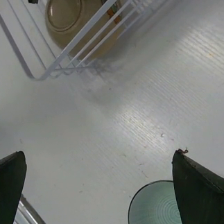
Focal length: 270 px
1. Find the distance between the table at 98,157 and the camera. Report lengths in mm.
The table at 98,157 sits 437 millimetres from the camera.
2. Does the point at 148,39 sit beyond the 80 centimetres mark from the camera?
no
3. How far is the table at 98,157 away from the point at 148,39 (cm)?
The actual distance between the table at 98,157 and the point at 148,39 is close to 19.6 centimetres.
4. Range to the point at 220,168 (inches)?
The point at 220,168 is at a depth of 13.5 inches.
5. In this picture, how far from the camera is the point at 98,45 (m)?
The range from the camera to the point at 98,45 is 0.361 metres.
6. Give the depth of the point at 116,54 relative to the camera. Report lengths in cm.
The camera is separated from the point at 116,54 by 41.9 centimetres.
